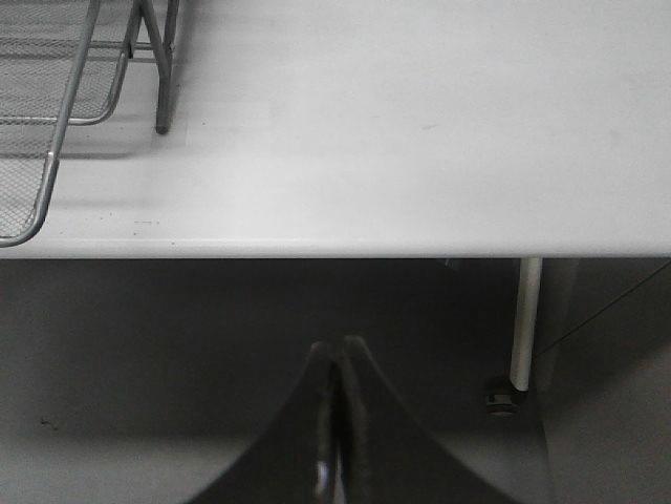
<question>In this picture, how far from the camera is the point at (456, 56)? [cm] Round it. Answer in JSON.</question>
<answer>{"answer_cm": 51}</answer>
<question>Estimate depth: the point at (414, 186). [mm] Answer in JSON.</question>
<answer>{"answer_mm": 440}</answer>
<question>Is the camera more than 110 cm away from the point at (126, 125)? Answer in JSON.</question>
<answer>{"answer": false}</answer>
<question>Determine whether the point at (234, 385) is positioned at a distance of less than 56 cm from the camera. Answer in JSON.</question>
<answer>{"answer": false}</answer>
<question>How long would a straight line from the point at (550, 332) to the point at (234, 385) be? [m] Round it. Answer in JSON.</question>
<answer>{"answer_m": 0.61}</answer>
